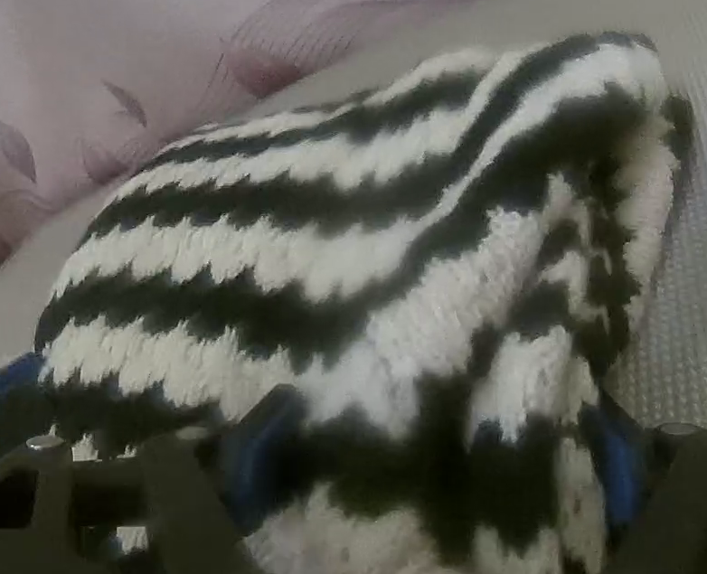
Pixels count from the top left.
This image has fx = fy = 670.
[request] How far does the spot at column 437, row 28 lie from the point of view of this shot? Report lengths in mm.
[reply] Approx. 446 millimeters
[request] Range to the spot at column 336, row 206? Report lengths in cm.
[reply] Approx. 16 centimeters
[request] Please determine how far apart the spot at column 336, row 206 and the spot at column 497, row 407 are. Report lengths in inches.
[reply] Approx. 3 inches
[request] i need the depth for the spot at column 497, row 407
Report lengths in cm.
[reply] Approx. 10 centimeters
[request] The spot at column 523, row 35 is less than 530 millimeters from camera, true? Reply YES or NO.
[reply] YES
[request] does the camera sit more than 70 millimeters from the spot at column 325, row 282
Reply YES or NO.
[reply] YES
